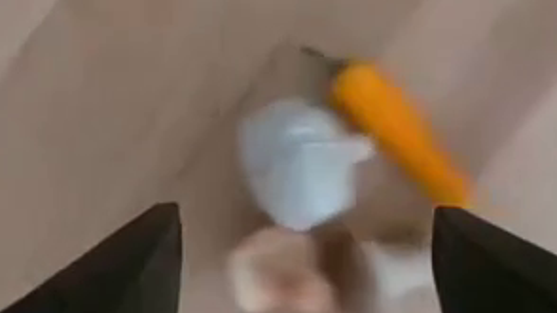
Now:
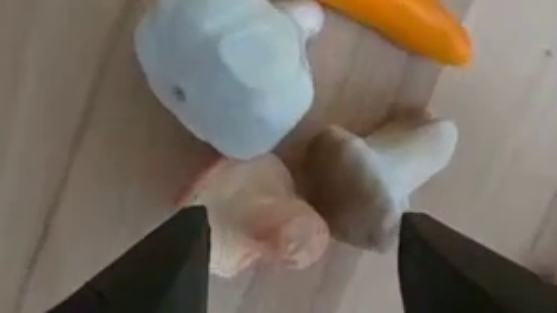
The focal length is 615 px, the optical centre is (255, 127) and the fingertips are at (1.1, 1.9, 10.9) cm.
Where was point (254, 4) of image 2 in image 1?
[329, 128]
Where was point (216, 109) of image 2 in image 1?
[280, 190]
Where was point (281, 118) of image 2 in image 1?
[322, 210]
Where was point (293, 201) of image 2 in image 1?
[315, 272]
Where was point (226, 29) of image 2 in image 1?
[304, 138]
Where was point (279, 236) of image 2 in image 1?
[298, 289]
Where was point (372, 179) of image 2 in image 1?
[371, 274]
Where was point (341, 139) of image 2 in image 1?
[355, 239]
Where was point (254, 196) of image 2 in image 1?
[289, 253]
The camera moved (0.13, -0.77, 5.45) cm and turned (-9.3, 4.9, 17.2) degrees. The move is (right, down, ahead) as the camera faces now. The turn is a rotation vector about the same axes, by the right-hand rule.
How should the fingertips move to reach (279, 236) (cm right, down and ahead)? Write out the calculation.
In image 1: (298, 289)
Lens distortion: small
Without the rotation = (298, 289) rotated by (9.3, -4.9, -17.2) degrees = (275, 175)
Disparity in y = 175 - 236 = -61 px
Pixels from centre = 175 - 127 = 48 px
Depth = (focal length * move down - pixels from centre * move ahead) / disparity = (615 * (-0.77) - 48 * 5.45) / (-61) = (-473.55 - 261.6) / (-61) = -735.15 / (-61) = 12.1 cm
Right of the camera = (x - centre x) * depth / focal length = (279 - 255) * 12.1 / 615 = 0.5 cm
Down from the camera = (y - centre y) * depth / focal length = (236 - 127) * 12.1 / 615 = 2.1 cm
From the fingertips = (right, down, depth) - fingertips = (0.5, 2.1, 12.1) - (1.1, 1.9, 10.9) = (-0.6, 0.2, 1.2) cm
If I closed now, would that point be between the fingertips? maybe
